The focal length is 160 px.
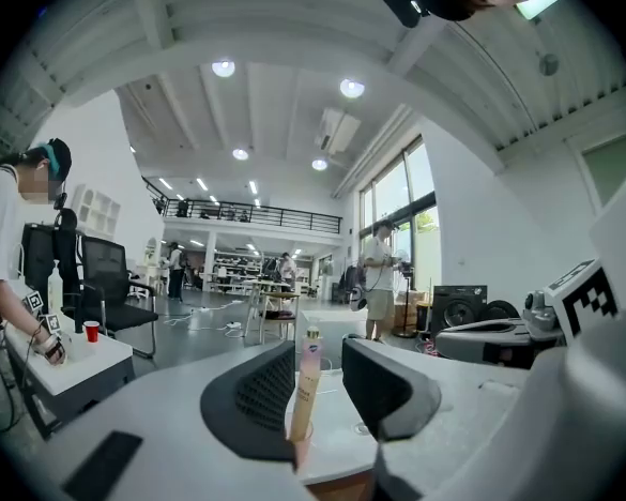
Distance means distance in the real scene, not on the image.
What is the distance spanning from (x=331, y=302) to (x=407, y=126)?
5.573m

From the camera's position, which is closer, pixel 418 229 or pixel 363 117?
pixel 418 229

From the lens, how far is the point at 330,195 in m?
6.494

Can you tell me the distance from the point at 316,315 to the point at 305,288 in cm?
327.8

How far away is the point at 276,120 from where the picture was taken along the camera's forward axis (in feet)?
14.582

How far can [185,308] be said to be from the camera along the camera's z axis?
103.67 inches

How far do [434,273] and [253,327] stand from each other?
338.1 cm

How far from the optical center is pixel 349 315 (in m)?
3.684

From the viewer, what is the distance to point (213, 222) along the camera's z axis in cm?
526.4

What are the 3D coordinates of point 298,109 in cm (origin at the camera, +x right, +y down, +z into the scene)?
(-47.3, -415.0, 396.7)

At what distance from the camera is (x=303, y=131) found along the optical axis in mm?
4679

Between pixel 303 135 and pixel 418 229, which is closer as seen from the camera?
pixel 418 229

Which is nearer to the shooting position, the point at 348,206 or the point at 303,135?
the point at 303,135

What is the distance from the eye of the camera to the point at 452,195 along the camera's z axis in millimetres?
2118

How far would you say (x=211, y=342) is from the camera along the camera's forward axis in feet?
5.089

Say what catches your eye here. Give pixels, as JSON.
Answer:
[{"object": "upright toothbrush", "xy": [305, 383]}, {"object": "cup", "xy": [299, 440]}]

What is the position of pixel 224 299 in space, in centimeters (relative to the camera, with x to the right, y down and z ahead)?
(-257.0, 137.9, 425.1)

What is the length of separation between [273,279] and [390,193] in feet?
12.846
